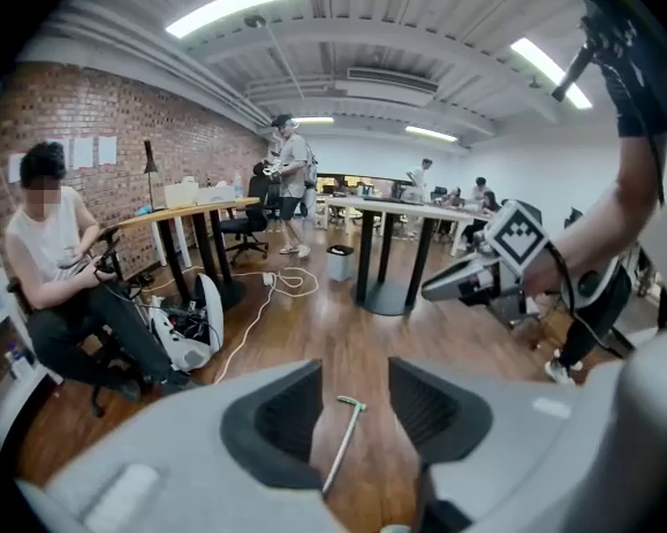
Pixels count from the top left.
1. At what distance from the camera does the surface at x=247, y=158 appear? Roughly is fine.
3.31 m.
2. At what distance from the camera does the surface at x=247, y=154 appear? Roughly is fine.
3.29 m.
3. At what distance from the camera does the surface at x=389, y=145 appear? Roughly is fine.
3.84 m.
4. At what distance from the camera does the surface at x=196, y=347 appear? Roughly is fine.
0.62 m.
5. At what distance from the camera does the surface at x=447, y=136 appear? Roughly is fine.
2.80 m.
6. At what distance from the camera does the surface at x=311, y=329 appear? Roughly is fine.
0.98 m.
